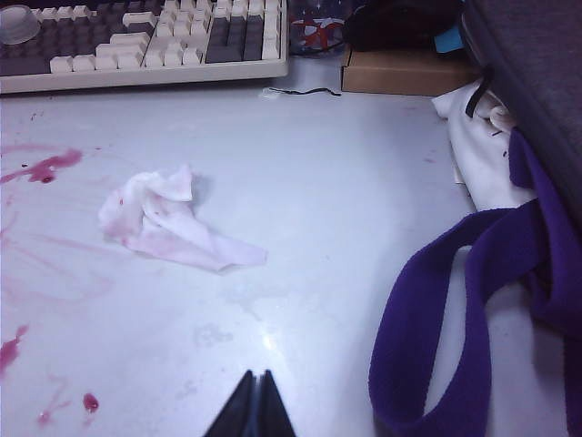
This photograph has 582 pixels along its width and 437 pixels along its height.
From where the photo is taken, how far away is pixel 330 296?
10.01 inches

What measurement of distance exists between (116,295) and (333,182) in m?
0.179

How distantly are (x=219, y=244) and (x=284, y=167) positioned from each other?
9.8 centimetres

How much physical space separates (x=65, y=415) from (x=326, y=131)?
0.297m

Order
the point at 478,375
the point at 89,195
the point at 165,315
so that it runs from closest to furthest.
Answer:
the point at 478,375 < the point at 165,315 < the point at 89,195

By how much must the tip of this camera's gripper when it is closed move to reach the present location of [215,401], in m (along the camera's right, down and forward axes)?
(-0.031, 0.056, 0.113)

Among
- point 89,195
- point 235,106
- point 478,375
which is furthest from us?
point 235,106

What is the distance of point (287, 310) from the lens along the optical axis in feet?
0.813

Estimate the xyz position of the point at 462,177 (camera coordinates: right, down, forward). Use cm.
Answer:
(12.6, -3.0, 31.5)

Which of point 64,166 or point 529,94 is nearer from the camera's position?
point 529,94

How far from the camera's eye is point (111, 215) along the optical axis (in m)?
0.311

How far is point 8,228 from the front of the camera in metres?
0.306

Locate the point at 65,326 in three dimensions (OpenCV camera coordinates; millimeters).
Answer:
(-135, 64, 244)

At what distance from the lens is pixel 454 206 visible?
31.1 cm

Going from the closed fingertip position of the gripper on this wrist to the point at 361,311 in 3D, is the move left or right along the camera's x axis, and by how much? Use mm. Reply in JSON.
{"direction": "right", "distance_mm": 48}

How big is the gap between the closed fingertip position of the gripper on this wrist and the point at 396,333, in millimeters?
139

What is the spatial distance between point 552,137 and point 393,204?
0.377 feet

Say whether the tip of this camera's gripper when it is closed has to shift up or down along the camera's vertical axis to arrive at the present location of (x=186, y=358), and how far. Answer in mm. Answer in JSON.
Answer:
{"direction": "down", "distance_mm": 40}

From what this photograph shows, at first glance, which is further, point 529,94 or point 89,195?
point 89,195

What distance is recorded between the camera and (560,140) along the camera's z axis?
0.222m

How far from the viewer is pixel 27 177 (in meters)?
0.352

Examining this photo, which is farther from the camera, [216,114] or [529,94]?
[216,114]

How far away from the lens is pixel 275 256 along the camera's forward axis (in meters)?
0.279

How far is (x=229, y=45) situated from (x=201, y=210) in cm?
21.5

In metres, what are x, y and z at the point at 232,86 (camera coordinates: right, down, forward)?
(-0.072, -0.148, 0.469)

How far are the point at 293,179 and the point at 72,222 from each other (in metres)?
0.171

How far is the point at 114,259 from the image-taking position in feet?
0.922
